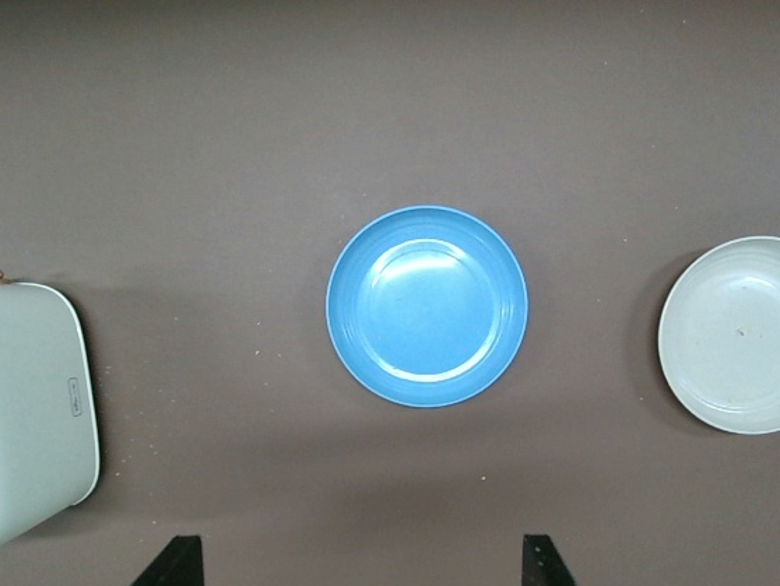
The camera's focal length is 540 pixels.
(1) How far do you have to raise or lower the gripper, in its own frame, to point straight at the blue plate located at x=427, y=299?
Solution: 7.0cm up.
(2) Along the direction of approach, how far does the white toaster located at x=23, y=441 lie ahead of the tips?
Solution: 27.8cm.
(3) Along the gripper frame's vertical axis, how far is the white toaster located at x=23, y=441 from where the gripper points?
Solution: 4.5cm down.
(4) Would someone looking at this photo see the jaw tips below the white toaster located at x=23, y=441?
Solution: Yes.
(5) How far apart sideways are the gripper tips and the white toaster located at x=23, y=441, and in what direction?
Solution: 30.2cm to the left.
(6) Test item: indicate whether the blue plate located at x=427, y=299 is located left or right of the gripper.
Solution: Right.
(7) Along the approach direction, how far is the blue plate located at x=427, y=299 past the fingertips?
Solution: 39.0cm.
